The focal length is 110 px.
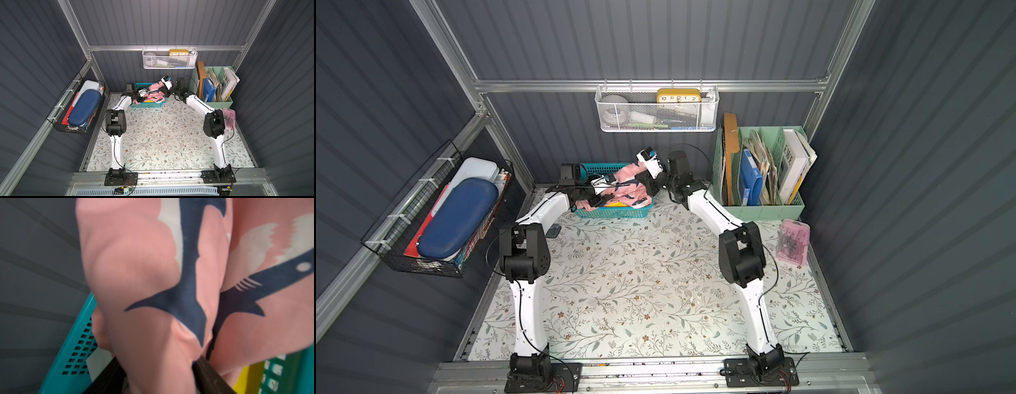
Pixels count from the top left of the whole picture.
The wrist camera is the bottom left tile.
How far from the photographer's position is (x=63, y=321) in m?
0.188

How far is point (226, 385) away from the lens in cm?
6.0

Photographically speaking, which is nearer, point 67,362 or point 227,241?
point 227,241

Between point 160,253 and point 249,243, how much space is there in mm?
69

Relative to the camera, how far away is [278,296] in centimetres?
6.8

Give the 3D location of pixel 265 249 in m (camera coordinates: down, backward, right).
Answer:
(-0.028, -0.071, 0.071)

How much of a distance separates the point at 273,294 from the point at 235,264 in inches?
1.16

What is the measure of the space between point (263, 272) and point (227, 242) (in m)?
0.030

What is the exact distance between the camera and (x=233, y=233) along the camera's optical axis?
86 mm

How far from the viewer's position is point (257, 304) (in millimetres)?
75

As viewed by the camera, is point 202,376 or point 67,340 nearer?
point 202,376

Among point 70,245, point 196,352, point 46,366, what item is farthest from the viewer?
point 46,366

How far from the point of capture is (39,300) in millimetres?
156

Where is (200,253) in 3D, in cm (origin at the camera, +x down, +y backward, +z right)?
(-2.2, -6.4, 2.5)

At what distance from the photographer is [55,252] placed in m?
0.155

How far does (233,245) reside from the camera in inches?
3.39

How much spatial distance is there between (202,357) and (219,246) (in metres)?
0.070
